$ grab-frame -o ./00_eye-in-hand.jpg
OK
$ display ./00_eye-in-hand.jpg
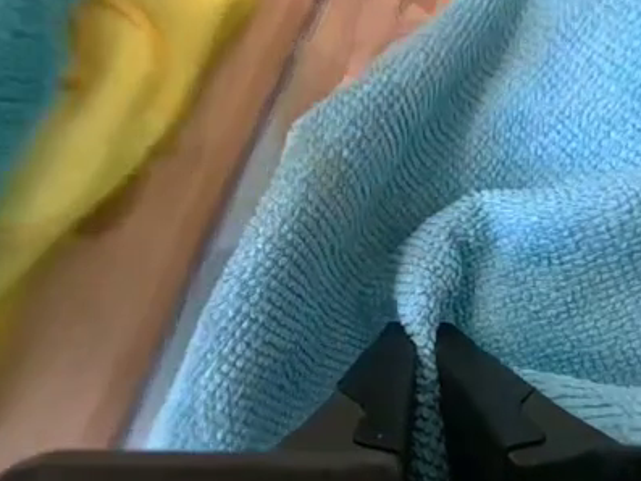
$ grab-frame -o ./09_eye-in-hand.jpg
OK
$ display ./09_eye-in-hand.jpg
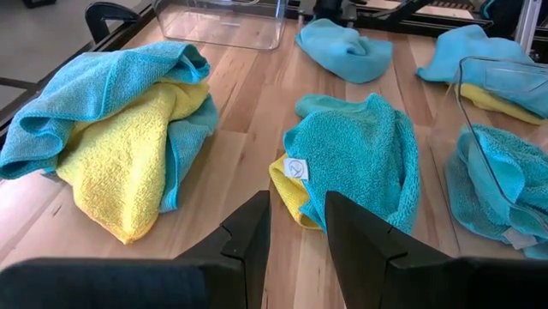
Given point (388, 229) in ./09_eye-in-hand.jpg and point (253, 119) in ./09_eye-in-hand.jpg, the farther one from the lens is point (253, 119) in ./09_eye-in-hand.jpg.
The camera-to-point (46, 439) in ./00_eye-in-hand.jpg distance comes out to 158 millimetres.
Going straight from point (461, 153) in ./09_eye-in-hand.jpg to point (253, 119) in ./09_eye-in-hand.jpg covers 257 millimetres.
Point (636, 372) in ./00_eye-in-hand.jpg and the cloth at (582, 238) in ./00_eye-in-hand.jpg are 30 millimetres apart.
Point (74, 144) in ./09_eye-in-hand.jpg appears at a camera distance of 265 millimetres.
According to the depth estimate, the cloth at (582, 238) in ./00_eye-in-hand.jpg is 106 millimetres from the camera.
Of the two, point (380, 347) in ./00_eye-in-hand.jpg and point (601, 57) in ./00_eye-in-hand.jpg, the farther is point (601, 57) in ./00_eye-in-hand.jpg.
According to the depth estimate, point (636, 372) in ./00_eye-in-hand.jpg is 102 millimetres from the camera.
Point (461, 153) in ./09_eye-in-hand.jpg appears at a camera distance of 300 millimetres.
